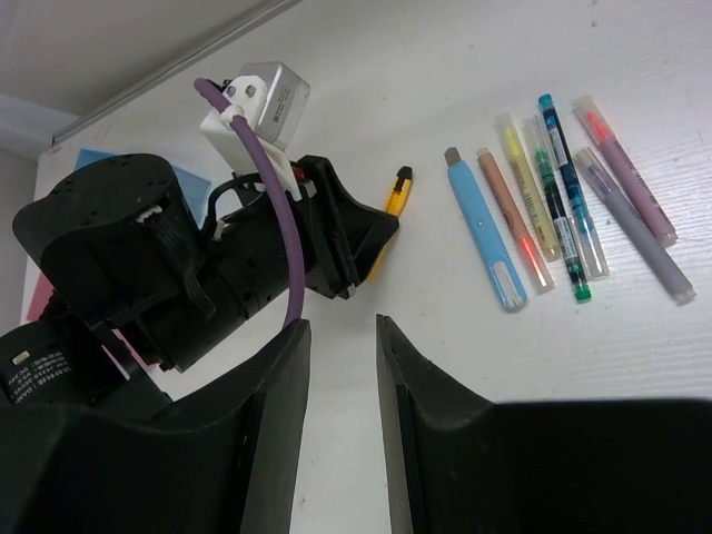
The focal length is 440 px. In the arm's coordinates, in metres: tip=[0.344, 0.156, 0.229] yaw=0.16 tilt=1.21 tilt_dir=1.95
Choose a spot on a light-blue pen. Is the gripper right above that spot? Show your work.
Light-blue pen: pixel (483, 228)
Spot straight below the gripper: (494, 361)
Offset right in the image ~ 0.003 m
Offset up in the image ~ 0.097 m
Image right, in the arm's axes = (cos(yaw), sin(yaw)) = (cos(0.16), sin(0.16)) = (0.987, 0.159)
Image up, in the arm's axes = (-sin(yaw), cos(yaw)) = (-0.159, 0.987)
Move = offset right * image right + offset up * image up = 0.003 * (0.987, 0.159) + 0.097 * (-0.159, 0.987) = (-0.012, 0.096) m
Goal = tip + move = (0.344, 0.156) + (-0.012, 0.096) = (0.332, 0.252) m
Distance to move = sqrt((-0.012)**2 + 0.096**2) = 0.097 m
Lined up (within 0.02 m)? 0.097 >= 0.02, so no
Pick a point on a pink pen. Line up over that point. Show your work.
Pink pen: pixel (590, 116)
Spot straight below the gripper: (494, 361)
Offset right in the image ~ 0.086 m
Offset up in the image ~ 0.163 m
Image right, in the arm's axes = (cos(yaw), sin(yaw)) = (cos(0.16), sin(0.16)) = (0.987, 0.159)
Image up, in the arm's axes = (-sin(yaw), cos(yaw)) = (-0.159, 0.987)
Move = offset right * image right + offset up * image up = 0.086 * (0.987, 0.159) + 0.163 * (-0.159, 0.987) = (0.059, 0.175) m
Goal = tip + move = (0.344, 0.156) + (0.059, 0.175) = (0.403, 0.331) m
Distance to move = sqrt(0.059**2 + 0.175**2) = 0.185 m
Already lined up (within 0.02 m)? 0.185 >= 0.02, so no
